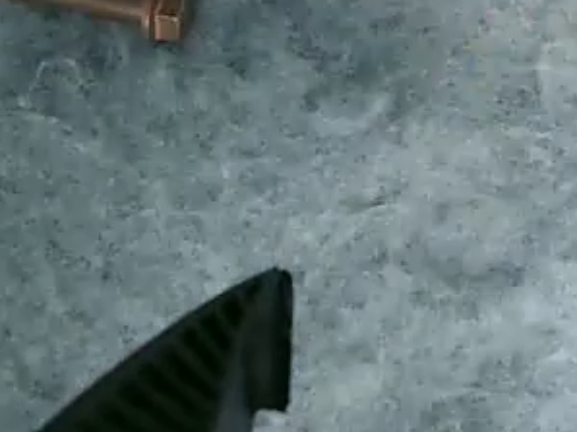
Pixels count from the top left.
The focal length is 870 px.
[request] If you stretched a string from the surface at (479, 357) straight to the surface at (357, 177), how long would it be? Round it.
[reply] Approximately 6 cm.
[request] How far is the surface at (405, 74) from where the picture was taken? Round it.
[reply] Approximately 25 cm.
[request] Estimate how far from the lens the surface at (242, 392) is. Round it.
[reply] Approximately 11 cm.
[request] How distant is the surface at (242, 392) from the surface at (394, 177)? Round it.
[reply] Approximately 14 cm.
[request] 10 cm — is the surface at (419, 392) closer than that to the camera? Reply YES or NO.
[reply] NO.
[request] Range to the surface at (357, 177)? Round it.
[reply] Approximately 24 cm.
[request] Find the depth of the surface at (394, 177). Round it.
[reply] Approximately 24 cm.
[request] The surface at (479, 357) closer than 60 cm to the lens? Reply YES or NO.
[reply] YES.
